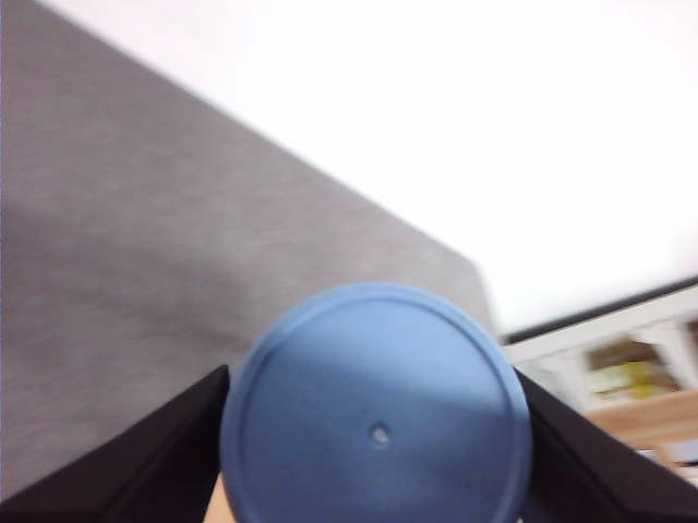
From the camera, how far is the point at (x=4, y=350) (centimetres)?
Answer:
Roughly 31.5 centimetres.
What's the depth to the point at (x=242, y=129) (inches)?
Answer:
Roughly 23.6 inches.
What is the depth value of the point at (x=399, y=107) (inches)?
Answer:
Roughly 24.8 inches.
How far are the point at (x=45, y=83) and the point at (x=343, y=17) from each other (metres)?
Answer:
Roughly 0.275 metres.
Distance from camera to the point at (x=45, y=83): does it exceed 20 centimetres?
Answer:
Yes.
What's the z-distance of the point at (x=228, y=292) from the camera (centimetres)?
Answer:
Roughly 48.6 centimetres.
